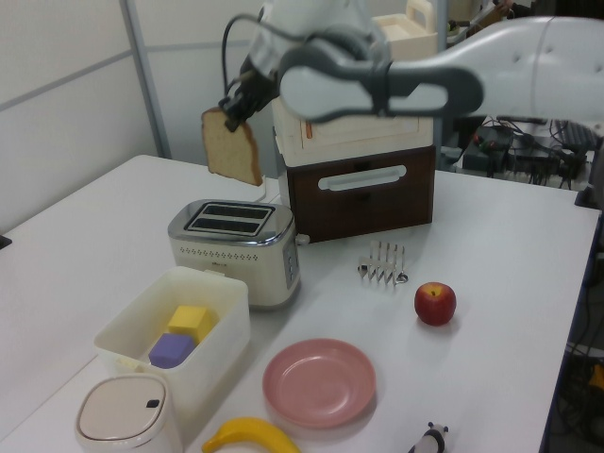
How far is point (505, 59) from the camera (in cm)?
61.5
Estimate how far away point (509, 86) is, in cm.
62.3
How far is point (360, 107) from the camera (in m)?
0.690
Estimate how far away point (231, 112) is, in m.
0.905
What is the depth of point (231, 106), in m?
0.906
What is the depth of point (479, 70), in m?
0.621
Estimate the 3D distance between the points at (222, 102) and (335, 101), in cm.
26.8
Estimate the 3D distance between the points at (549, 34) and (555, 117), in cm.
9.0
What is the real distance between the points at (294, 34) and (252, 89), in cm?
13.7
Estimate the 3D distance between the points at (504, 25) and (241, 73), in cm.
40.7
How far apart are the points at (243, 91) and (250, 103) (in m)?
0.034
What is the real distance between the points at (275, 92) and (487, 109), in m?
0.354
